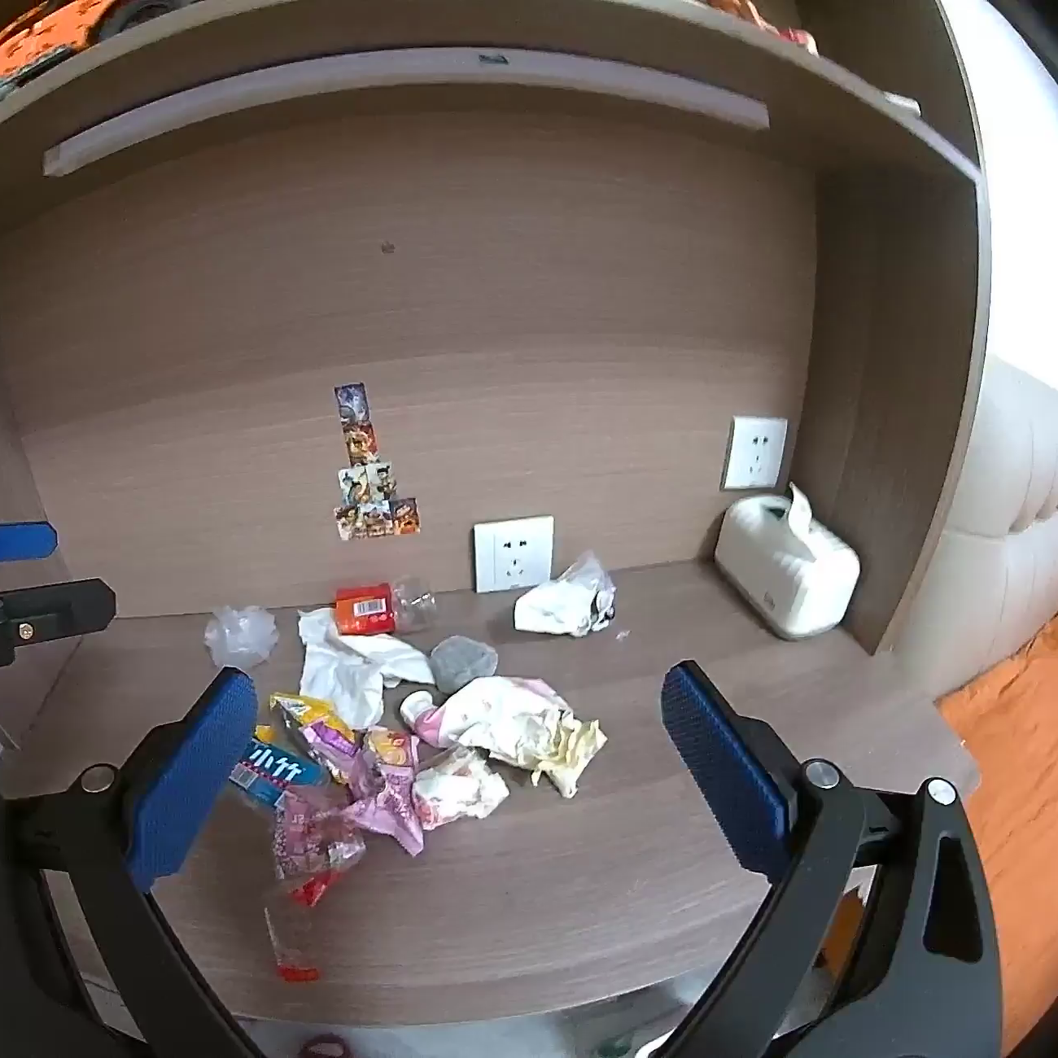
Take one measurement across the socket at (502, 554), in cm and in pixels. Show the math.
Real size ≈ 8.5 cm
Edge pixels: (474, 558), (551, 550)
Size in pixels = sqrt((551 - 474)^2 + (558 - 550)^2) = 77 px
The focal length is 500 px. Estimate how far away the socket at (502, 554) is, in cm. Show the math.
Depth = focal length * real size / size in pixels = 500 * 8.5 / 77 = 55.2 cm
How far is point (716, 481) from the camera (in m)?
0.528
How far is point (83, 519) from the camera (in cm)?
46.7
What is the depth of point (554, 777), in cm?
33.3
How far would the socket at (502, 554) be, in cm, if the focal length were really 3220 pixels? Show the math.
Depth = focal length * real size / size in pixels = 3220 * 8.5 / 77 = 355.5 cm
